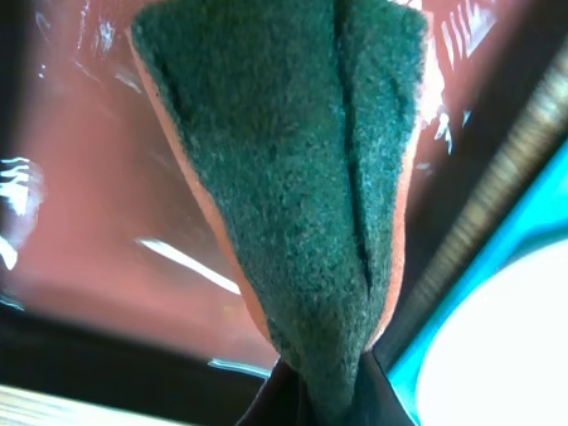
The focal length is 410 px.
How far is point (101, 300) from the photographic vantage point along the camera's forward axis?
218 mm

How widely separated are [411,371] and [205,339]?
0.378 feet

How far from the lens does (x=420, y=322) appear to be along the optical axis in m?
0.214

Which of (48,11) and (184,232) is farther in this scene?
(184,232)

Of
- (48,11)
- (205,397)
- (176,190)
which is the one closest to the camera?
(48,11)

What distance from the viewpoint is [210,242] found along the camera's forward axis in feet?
0.673

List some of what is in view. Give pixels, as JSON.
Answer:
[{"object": "green-and-orange sponge", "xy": [287, 170]}]

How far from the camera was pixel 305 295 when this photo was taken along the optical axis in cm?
7.0

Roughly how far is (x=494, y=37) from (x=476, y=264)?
106 mm

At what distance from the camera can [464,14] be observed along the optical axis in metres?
0.158

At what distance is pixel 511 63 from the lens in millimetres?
164

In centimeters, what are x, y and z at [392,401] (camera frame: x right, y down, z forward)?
(1.7, 2.9, 6.2)

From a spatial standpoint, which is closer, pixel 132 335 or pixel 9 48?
pixel 9 48

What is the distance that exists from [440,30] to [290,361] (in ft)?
0.490

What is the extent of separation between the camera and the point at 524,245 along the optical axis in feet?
0.623

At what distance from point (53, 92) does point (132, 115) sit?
0.031 m

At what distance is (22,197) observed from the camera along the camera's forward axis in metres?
0.193

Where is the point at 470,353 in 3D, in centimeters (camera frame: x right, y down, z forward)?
(10.4, 7.8, 21.8)
